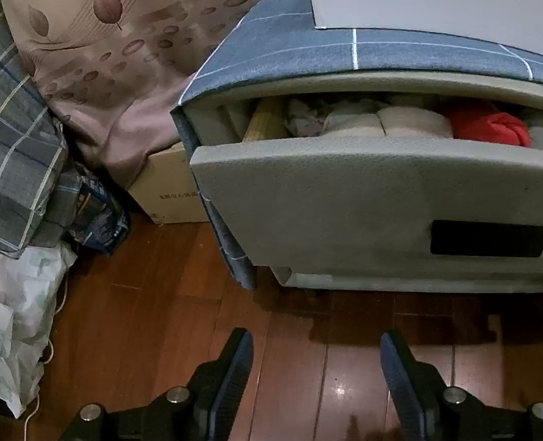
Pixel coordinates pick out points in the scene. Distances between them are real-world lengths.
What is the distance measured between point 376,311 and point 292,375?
186 millimetres

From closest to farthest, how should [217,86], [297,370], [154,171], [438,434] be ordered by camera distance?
[438,434]
[217,86]
[297,370]
[154,171]

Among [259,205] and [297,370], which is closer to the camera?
[259,205]

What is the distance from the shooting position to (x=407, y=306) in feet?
1.612

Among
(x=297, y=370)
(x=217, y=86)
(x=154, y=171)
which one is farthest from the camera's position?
(x=154, y=171)

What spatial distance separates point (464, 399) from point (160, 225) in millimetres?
801

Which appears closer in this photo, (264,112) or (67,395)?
(264,112)

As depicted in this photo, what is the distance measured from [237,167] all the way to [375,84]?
10.0 cm

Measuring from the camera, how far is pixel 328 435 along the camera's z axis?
407 mm

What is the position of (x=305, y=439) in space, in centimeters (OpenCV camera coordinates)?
(4.4, 35.5, 41.2)

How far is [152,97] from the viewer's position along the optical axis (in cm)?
60.9

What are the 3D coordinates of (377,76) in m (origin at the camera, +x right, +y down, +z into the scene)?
(0.060, -0.088, 0.165)

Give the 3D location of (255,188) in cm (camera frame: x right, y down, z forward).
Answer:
(-1.0, -2.1, 20.4)

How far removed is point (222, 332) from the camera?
1.859ft

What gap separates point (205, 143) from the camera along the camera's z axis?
0.818ft

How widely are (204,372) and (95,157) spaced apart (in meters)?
0.771

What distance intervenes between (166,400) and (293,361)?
469mm

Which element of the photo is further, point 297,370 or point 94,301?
point 94,301

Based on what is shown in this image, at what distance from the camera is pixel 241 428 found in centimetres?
44.8

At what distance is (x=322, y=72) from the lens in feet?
0.570

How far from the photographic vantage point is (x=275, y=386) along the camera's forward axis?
47.8cm

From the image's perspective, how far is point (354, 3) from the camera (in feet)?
0.644

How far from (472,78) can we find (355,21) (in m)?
0.112
